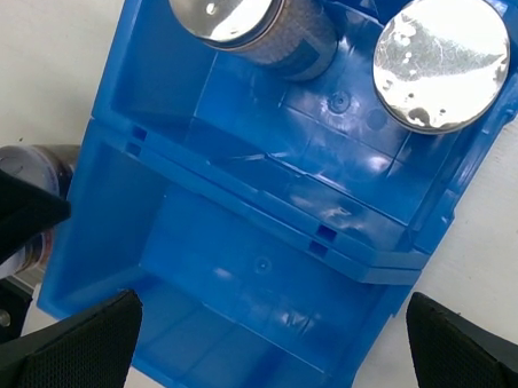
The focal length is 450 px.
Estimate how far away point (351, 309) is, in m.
0.385
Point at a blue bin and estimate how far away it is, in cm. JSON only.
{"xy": [257, 332], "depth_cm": 41.4}
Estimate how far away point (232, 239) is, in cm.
40.1
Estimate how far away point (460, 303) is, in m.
0.363
